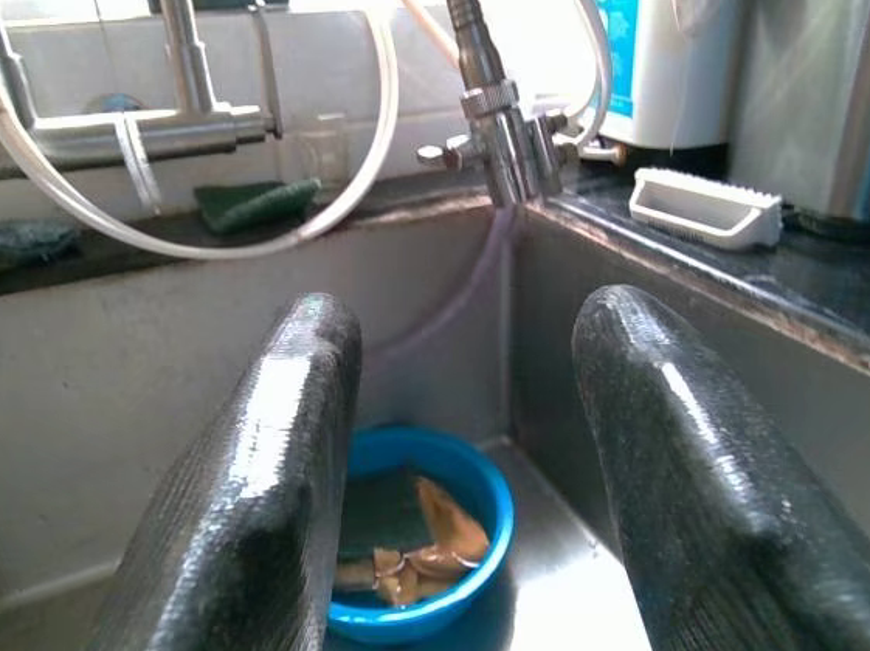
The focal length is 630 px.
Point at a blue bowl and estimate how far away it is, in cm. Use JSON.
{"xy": [444, 458], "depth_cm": 43.4}
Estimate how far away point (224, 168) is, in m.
0.406
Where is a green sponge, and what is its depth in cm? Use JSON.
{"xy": [230, 206], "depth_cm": 38.7}
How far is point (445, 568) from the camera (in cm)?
37.5
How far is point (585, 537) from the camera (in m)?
0.418
